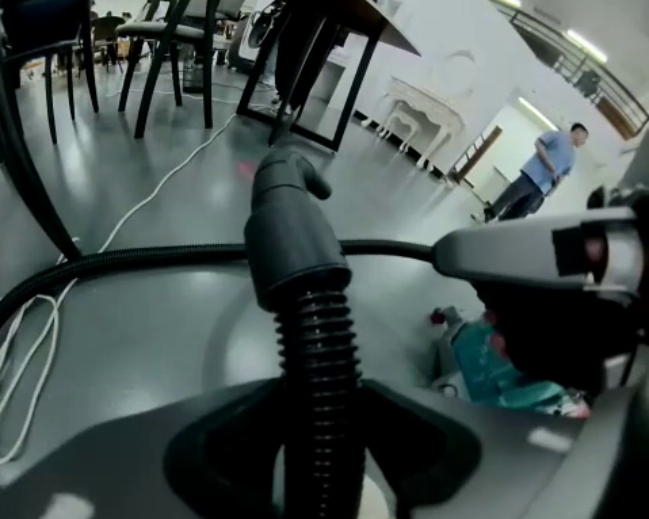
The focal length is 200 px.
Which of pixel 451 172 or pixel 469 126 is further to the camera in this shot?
pixel 451 172

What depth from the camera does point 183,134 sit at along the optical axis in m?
0.731

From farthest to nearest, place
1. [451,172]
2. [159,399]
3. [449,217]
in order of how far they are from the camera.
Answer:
[451,172] > [449,217] > [159,399]

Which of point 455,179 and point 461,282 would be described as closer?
point 461,282

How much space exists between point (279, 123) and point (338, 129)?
1.358 ft

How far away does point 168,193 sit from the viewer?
50.3cm

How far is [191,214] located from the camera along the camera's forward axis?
494mm

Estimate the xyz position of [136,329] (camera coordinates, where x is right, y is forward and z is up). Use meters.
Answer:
(-0.349, 0.281, -0.123)

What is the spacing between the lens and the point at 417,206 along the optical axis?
4.254 feet

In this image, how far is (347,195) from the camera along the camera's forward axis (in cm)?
93.3

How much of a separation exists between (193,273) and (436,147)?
289.7cm

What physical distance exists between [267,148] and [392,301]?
0.883 m

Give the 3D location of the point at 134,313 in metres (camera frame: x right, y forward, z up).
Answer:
(-0.363, 0.295, -0.096)

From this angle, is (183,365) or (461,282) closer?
(183,365)

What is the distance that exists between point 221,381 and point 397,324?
0.483 meters

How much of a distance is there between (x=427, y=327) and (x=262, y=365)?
0.532 metres

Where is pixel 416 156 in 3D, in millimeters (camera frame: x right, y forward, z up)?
(1249, 2546, 1422)

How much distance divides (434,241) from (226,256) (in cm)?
104.5

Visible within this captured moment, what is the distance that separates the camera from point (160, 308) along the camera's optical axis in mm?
327

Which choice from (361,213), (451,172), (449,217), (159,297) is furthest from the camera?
(451,172)

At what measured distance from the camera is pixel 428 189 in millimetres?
1798

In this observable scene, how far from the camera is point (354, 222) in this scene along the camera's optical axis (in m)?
0.806

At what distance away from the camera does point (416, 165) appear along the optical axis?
2250 millimetres
